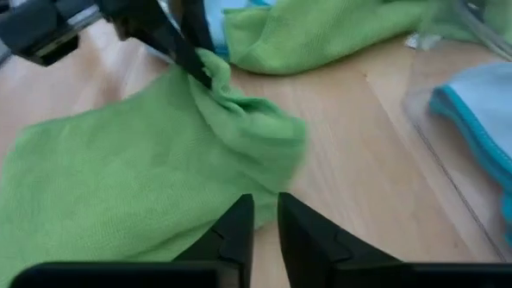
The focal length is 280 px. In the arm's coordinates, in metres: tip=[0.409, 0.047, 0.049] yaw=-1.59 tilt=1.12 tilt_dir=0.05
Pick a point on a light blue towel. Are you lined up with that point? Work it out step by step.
Light blue towel: pixel (472, 99)
Spot straight below the gripper: (271, 263)
Error right in the picture ≈ 0.138 m
Error up in the picture ≈ 0.088 m
Picture right, in the arm's axes = (cos(yaw), sin(yaw)) = (cos(-1.59), sin(-1.59)) = (-0.019, -1.000)
Picture up, in the arm's axes = (-sin(yaw), cos(yaw)) = (1.000, -0.019)
Move = error right × picture right + error up × picture up = 0.138 × (-0.019, -1.000) + 0.088 × (1.000, -0.019) = (0.085, -0.140) m
Target = tip + move = (0.409, 0.047) + (0.085, -0.140) = (0.494, -0.093) m
Length of the move = √(0.085² + (-0.140)²) = 0.164 m
Lined up (within 0.02 m)? 0.164 ≥ 0.02, so no
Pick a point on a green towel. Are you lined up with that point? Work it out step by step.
Green towel: pixel (286, 38)
Spot straight below the gripper: (271, 263)
Error right in the picture ≈ 0.032 m
Error up in the picture ≈ 0.203 m
Picture right, in the arm's axes = (cos(yaw), sin(yaw)) = (cos(-1.59), sin(-1.59)) = (-0.019, -1.000)
Picture up, in the arm's axes = (-sin(yaw), cos(yaw)) = (1.000, -0.019)
Move = error right × picture right + error up × picture up = 0.032 × (-0.019, -1.000) + 0.203 × (1.000, -0.019) = (0.202, -0.036) m
Target = tip + move = (0.409, 0.047) + (0.202, -0.036) = (0.611, 0.011) m
Length of the move = √(0.202² + (-0.036)²) = 0.205 m
Lined up (within 0.02 m)? 0.205 ≥ 0.02, so no
